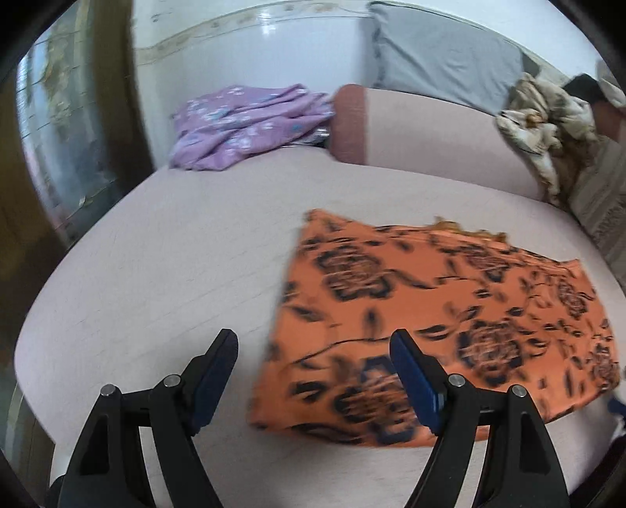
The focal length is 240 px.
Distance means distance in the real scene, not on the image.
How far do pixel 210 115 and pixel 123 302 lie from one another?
562 millimetres

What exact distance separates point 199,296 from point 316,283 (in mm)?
123

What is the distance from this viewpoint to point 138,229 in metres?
0.34

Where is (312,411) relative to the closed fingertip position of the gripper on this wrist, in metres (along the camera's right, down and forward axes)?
(0.001, 0.055, 0.002)

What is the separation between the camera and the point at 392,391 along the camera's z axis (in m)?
0.14

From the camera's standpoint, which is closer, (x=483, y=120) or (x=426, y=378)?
(x=426, y=378)

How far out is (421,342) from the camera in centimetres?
16.9

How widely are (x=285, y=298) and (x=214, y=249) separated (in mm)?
150

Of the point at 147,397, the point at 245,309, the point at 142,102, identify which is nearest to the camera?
the point at 147,397

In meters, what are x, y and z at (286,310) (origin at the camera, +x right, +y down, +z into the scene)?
(-0.019, 0.032, 0.182)

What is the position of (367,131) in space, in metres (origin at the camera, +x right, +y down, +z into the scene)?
(0.140, -0.342, 0.523)

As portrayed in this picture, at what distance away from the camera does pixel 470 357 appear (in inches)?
6.01

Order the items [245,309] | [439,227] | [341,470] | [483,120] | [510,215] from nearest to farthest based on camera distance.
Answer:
1. [341,470]
2. [245,309]
3. [439,227]
4. [510,215]
5. [483,120]

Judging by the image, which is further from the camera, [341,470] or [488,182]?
[488,182]

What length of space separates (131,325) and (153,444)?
5.06 inches

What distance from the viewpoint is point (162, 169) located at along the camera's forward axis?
56.1 centimetres

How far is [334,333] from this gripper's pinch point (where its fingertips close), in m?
0.05

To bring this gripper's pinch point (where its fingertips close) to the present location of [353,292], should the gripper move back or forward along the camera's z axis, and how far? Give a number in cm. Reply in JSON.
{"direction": "forward", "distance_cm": 7.4}

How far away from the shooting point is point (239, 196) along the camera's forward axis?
0.40 m

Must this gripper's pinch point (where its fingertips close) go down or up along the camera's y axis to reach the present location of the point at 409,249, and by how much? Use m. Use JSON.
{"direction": "up", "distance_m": 0.056}

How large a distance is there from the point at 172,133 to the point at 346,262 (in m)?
1.09

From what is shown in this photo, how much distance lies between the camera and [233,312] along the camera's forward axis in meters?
0.22

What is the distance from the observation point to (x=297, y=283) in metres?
0.21

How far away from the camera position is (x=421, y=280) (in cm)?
21.7

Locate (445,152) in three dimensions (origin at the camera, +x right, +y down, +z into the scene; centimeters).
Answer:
(34.5, -29.9, 50.4)

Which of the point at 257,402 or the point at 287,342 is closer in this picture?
the point at 257,402

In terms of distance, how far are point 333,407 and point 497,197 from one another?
61.1 centimetres
